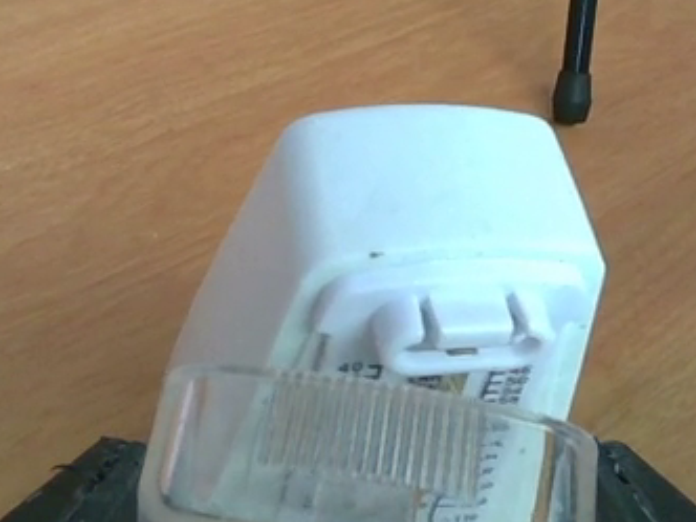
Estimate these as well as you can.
### i need the depth for the point at [661, 97]
1) 104 millimetres
2) 210 millimetres
3) 423 millimetres
3) 423 millimetres

### Camera distance of the point at [529, 487]?
1) 83 millimetres
2) 125 millimetres
3) 189 millimetres
1) 83 millimetres

### Estimate the distance between the camera and the point at [256, 162].
1) 356 millimetres
2) 94 millimetres
3) 183 millimetres
4) 694 millimetres
1) 356 millimetres

### depth from camera for the point at [508, 32]
1) 434 millimetres
2) 230 millimetres
1) 434 millimetres

### At what distance from the camera does the point at [103, 258] appear?
1) 220 millimetres
2) 316 millimetres
2) 316 millimetres

### How far is the point at [529, 487] away from the point at [363, 63]?
1) 240 millimetres
2) 118 millimetres
3) 168 millimetres
4) 342 millimetres
4) 342 millimetres

